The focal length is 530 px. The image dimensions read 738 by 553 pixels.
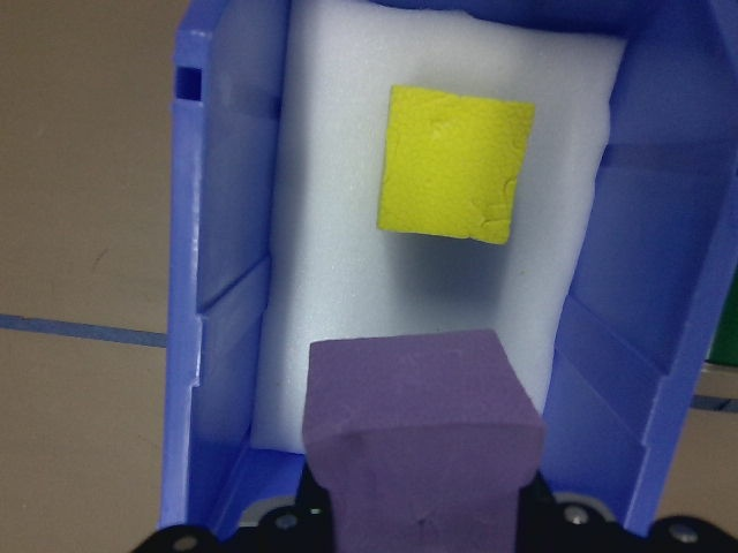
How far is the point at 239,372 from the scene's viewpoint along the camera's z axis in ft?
0.891

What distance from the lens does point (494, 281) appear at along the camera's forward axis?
0.298 m

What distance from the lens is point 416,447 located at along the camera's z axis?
0.115m

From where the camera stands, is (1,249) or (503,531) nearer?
(503,531)

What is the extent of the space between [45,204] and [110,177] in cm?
4.6

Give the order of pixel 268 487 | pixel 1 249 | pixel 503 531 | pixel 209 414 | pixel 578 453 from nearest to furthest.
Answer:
pixel 503 531 → pixel 209 414 → pixel 578 453 → pixel 268 487 → pixel 1 249

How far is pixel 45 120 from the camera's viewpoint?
1.036 feet

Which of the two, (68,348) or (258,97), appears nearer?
(258,97)

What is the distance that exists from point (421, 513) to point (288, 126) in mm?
215

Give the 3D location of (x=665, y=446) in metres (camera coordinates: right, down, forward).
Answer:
(0.113, 0.066, 0.206)

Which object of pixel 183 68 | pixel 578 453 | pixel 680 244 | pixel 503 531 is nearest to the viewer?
pixel 503 531

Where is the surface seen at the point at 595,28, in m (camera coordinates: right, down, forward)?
(0.111, -0.125, 0.266)

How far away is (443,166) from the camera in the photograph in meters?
0.224

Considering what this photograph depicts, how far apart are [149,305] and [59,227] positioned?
0.072 meters

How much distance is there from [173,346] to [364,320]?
4.88 inches

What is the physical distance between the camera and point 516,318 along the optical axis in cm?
30.3

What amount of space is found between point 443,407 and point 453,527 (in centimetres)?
2.8

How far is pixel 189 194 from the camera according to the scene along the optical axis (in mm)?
188

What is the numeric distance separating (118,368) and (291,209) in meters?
0.172

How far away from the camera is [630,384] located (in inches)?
8.80

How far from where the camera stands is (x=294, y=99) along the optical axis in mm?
277

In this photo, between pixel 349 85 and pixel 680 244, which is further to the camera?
pixel 349 85

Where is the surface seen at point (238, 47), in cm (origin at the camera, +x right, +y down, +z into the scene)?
(-5.1, -8.7, 20.2)
